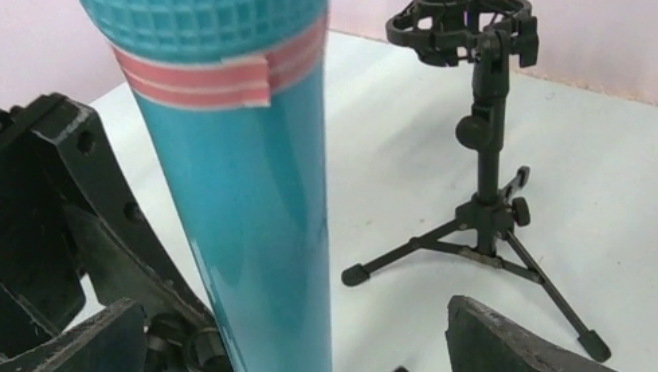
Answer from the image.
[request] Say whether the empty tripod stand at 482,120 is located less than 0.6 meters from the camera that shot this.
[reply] yes
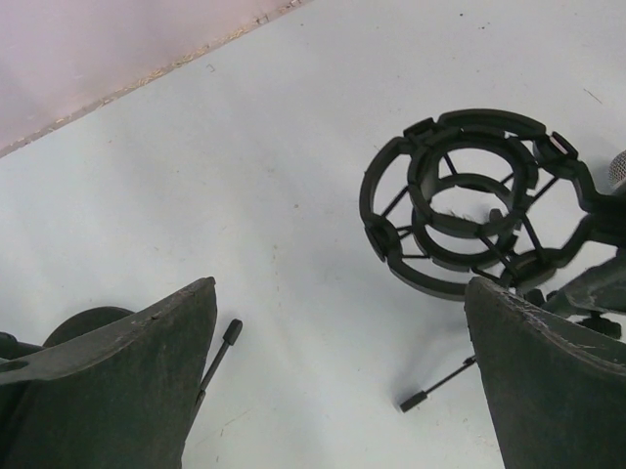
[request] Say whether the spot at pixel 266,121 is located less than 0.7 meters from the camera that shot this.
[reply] yes
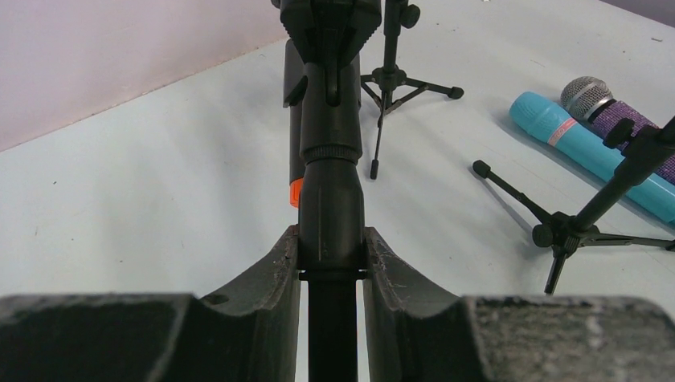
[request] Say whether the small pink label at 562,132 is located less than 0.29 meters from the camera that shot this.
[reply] no
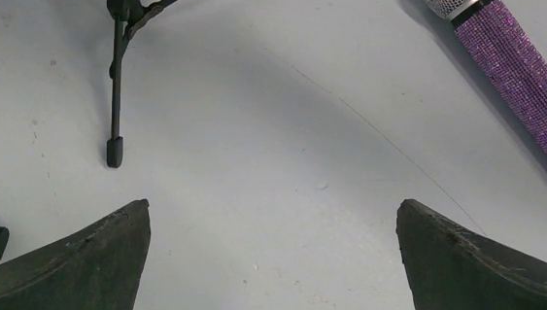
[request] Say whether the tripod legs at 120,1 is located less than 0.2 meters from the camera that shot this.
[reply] no
